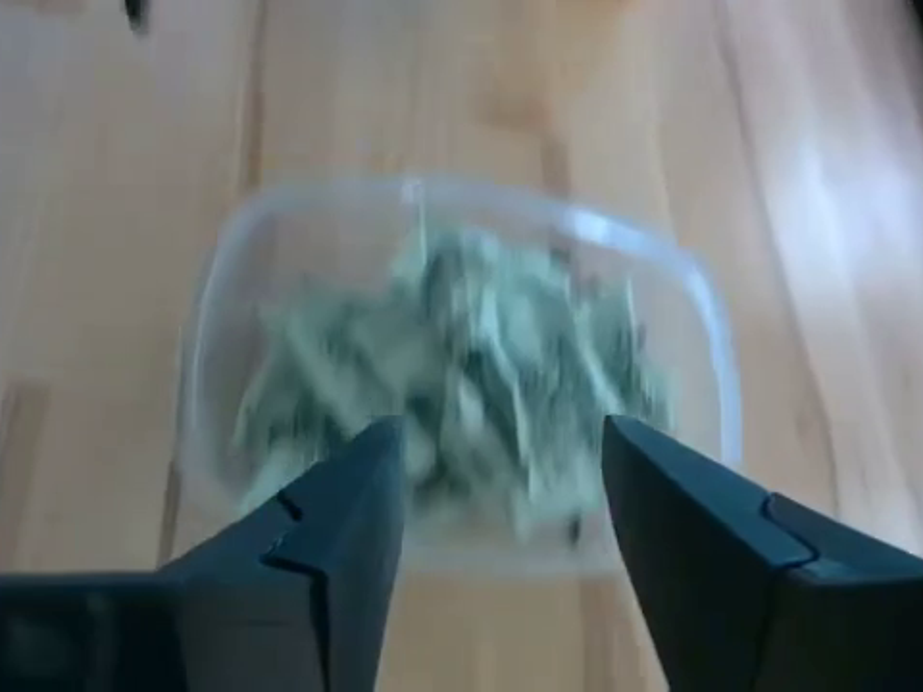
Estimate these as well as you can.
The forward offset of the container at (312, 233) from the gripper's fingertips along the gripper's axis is 4 inches.
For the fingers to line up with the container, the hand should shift 2 inches to the left.
